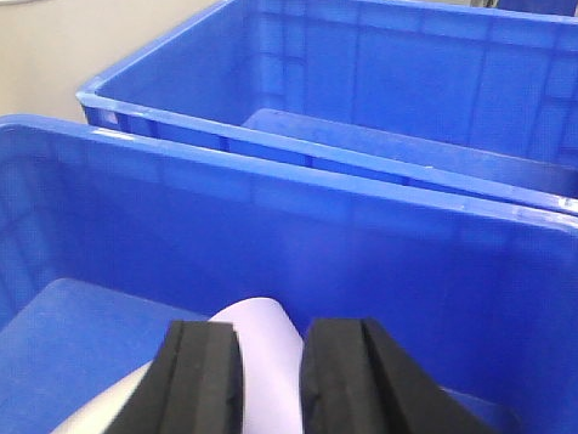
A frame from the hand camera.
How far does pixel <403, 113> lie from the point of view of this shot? 27.2 inches.
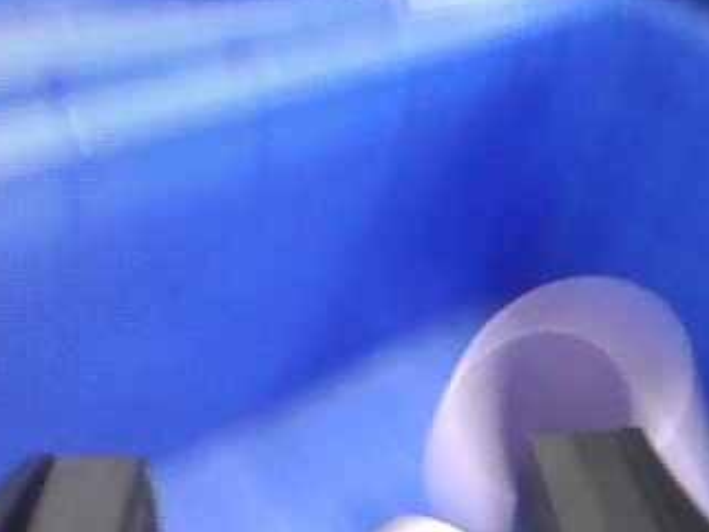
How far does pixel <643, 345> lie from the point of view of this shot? 14.0 inches.
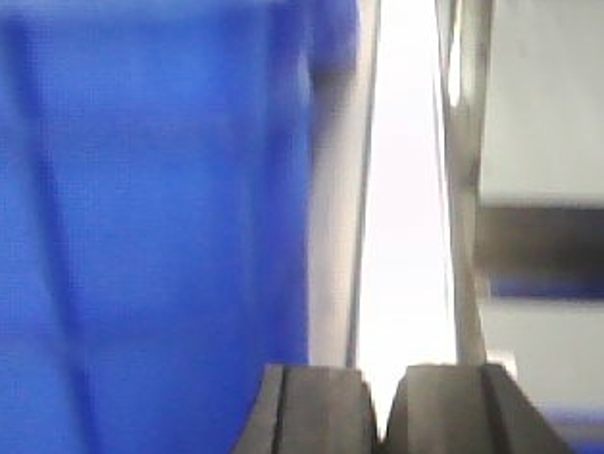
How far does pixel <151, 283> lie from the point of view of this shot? 7.6 inches.
